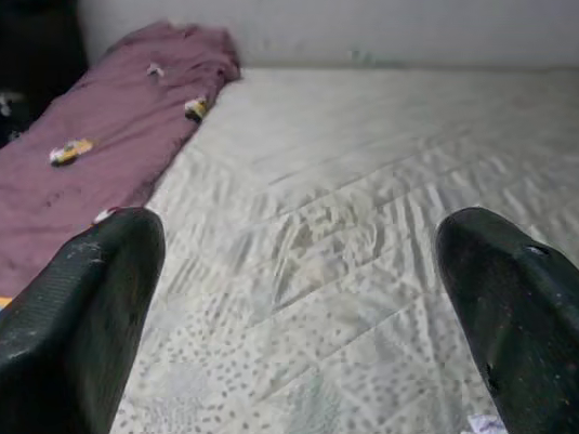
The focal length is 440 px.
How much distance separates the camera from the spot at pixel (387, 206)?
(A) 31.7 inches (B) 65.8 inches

A

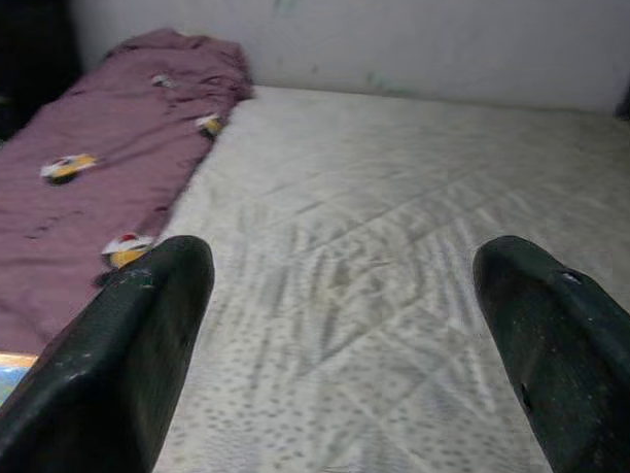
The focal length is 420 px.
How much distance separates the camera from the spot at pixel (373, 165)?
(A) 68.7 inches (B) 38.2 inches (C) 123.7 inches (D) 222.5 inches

B

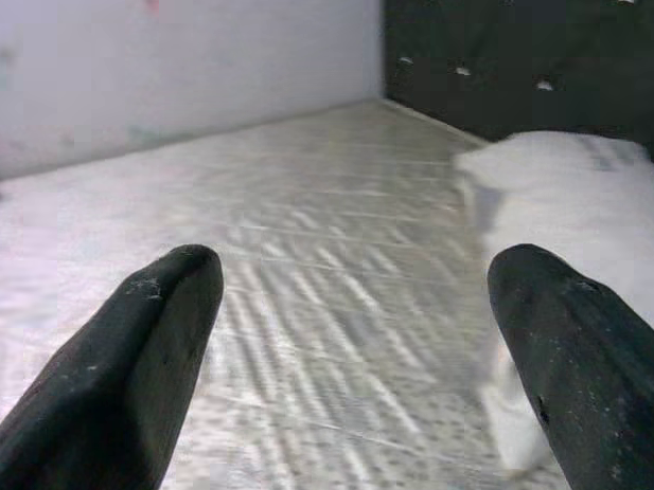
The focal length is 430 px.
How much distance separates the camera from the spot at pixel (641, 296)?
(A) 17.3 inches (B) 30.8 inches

A

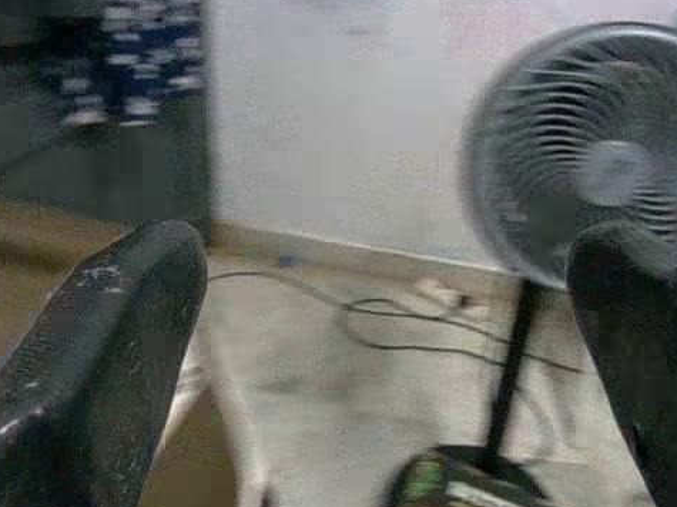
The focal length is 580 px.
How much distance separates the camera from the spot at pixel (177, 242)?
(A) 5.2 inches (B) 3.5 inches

B

